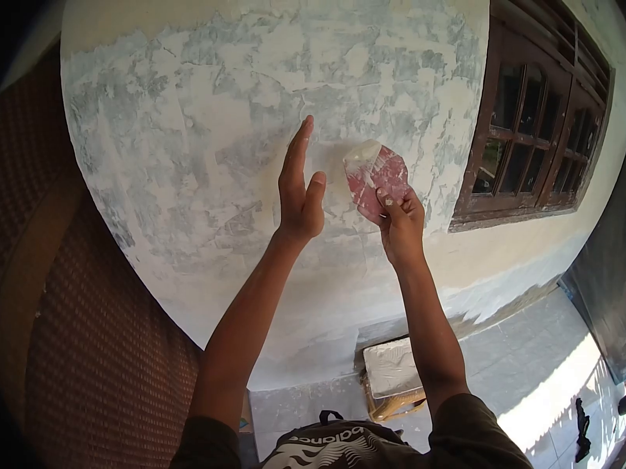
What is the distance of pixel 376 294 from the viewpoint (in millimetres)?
776

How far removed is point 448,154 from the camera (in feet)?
1.535

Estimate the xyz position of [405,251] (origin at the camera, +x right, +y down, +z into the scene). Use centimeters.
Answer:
(13.1, 2.4, 32.3)

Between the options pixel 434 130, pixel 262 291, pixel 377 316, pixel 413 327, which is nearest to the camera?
pixel 262 291

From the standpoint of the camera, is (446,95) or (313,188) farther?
(446,95)

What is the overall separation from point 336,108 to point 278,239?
0.827 ft

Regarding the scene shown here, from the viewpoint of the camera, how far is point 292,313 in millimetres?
773

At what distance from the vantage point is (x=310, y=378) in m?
1.297

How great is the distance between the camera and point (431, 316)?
1.051 ft

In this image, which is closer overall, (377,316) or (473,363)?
(377,316)

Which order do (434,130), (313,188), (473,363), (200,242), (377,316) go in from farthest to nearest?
(473,363) > (377,316) > (200,242) > (434,130) > (313,188)

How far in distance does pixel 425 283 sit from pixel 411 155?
0.286 m

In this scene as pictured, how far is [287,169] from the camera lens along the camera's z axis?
11.56 inches

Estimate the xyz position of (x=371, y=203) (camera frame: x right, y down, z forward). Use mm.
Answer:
(88, -47, 352)

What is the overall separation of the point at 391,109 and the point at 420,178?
186 mm

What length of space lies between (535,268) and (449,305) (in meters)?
0.722

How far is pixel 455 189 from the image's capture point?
53.6 cm

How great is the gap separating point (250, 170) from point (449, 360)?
0.486 meters

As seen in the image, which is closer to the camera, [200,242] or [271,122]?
[271,122]

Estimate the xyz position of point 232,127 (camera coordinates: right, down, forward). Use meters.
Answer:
(-0.145, -0.187, 0.375)

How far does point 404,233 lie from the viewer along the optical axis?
12.57 inches

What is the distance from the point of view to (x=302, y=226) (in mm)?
297

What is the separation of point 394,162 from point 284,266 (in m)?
0.228
